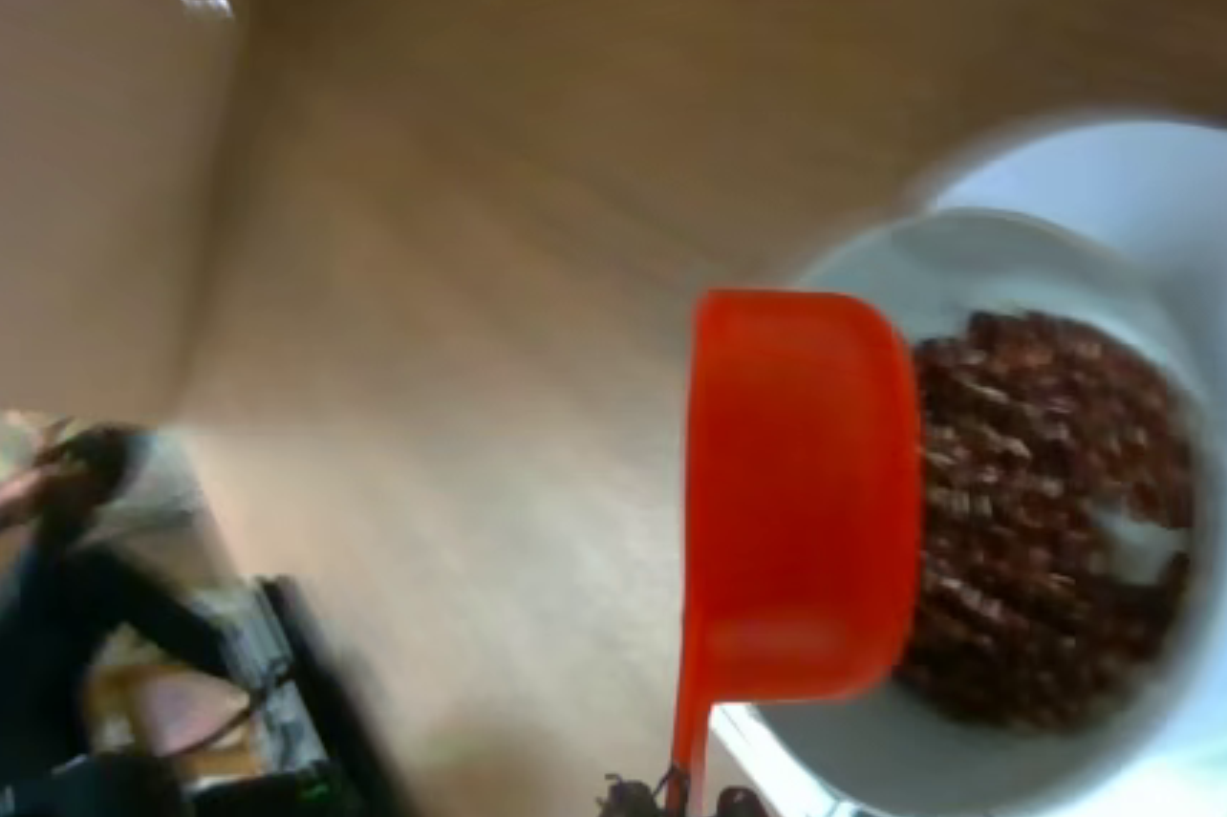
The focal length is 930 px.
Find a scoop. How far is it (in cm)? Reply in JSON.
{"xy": [801, 454], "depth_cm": 10.0}
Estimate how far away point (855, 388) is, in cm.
10.3
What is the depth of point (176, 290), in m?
0.857
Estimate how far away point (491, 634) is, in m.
0.454
